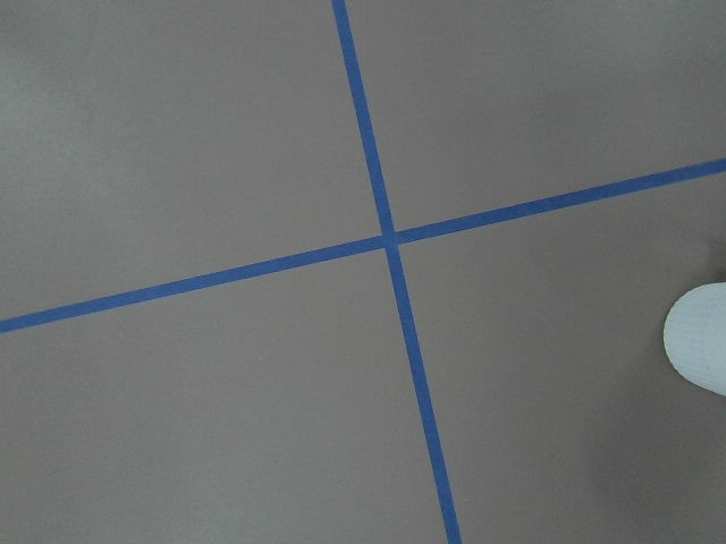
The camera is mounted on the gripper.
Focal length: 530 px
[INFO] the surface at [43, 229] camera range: 41 cm
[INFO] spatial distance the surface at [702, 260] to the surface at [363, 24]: 31 cm
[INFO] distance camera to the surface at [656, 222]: 39 cm
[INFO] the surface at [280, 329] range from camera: 40 cm
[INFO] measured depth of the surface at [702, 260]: 39 cm
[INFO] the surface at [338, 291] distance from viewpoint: 40 cm
